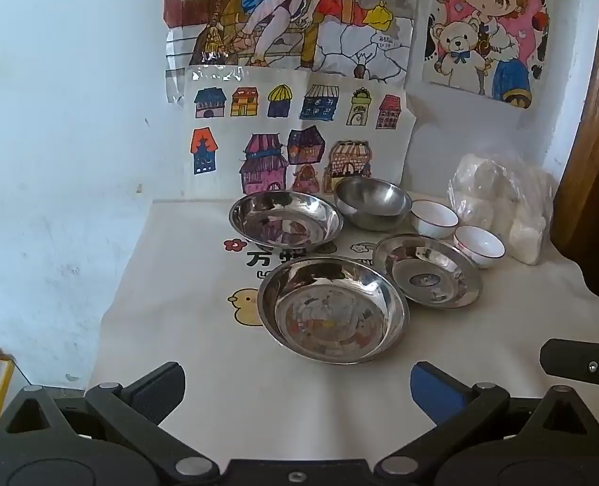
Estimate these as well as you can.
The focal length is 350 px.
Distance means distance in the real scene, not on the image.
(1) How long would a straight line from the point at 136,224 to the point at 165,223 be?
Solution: Roughly 11.6 cm.
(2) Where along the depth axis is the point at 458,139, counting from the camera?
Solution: Its depth is about 58.4 cm.
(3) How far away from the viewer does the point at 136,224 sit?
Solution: About 60.9 cm.
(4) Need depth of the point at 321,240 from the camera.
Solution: I'd estimate 48.2 cm.
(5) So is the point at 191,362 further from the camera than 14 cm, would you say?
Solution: yes
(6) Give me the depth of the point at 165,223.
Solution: I'd estimate 53.6 cm.
